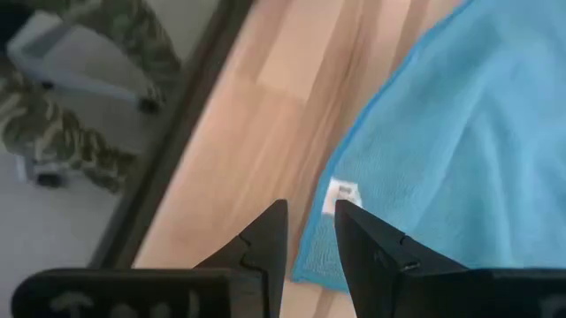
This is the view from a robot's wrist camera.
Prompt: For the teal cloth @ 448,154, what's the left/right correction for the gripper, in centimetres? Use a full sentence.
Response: The left/right displacement of the teal cloth @ 448,154 relative to the tool tip is 8.9 centimetres right.

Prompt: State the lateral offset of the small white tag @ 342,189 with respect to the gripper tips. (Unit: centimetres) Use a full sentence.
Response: Laterally, the small white tag @ 342,189 lies away from the gripper tips by 2.2 centimetres right.

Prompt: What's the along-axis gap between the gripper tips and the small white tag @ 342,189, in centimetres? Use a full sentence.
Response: Ignoring sideways offset, the small white tag @ 342,189 is ahead of the fingertips along the approach axis by 5.3 centimetres.

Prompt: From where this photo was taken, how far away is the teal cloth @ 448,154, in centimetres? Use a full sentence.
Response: The teal cloth @ 448,154 appears at a camera distance of 17.4 centimetres.

